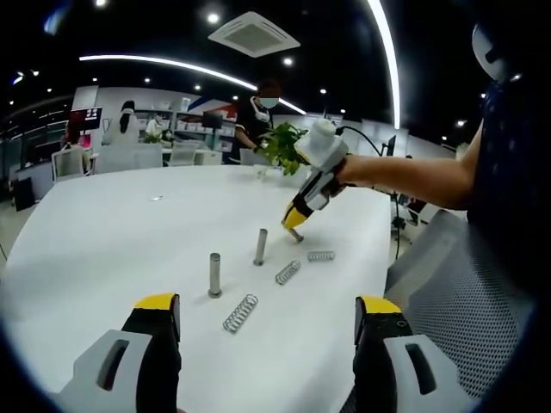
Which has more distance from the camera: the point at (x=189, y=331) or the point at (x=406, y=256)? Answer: The point at (x=406, y=256)
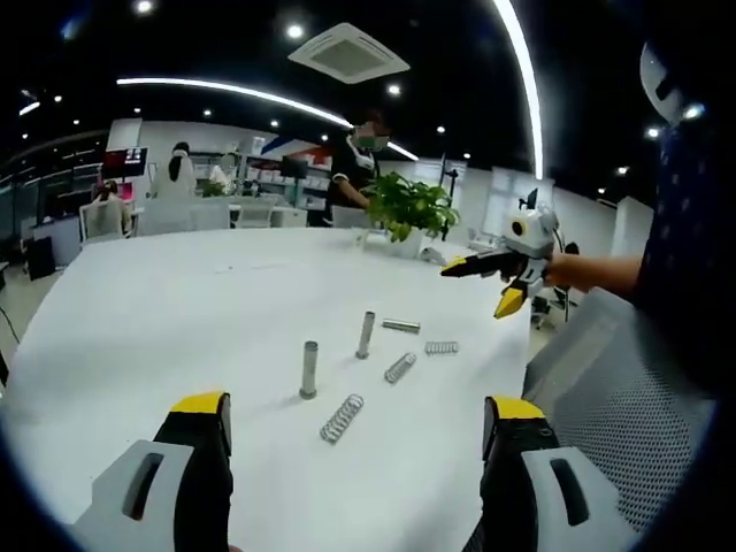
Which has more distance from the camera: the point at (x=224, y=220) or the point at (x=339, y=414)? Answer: The point at (x=224, y=220)
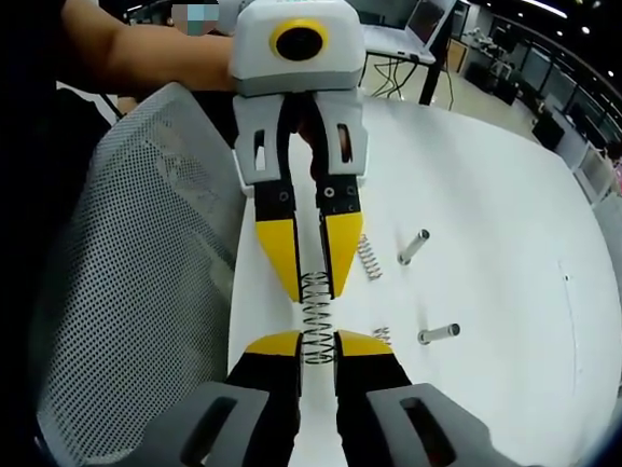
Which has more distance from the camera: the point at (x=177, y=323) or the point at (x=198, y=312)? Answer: The point at (x=198, y=312)
